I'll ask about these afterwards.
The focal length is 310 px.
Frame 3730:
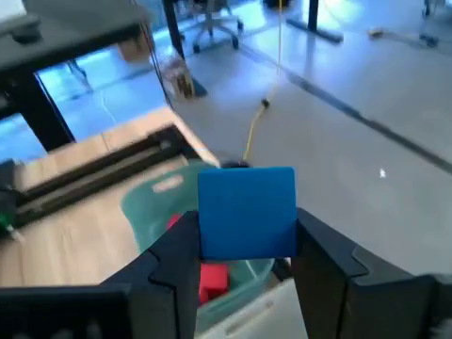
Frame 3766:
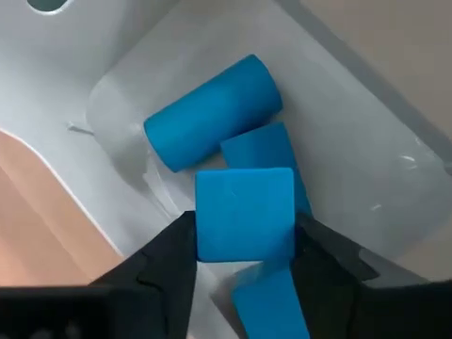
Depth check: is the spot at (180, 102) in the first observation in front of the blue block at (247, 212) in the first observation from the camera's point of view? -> No
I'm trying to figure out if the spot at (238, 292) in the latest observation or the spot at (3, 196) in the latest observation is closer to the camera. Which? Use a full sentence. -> Between the spot at (238, 292) in the latest observation and the spot at (3, 196) in the latest observation, the lens is nearest to the spot at (238, 292) in the latest observation.
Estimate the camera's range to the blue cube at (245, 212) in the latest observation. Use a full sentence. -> The distance from the camera to the blue cube at (245, 212) in the latest observation is 8.9 centimetres.
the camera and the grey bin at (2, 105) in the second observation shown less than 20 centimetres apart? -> Yes
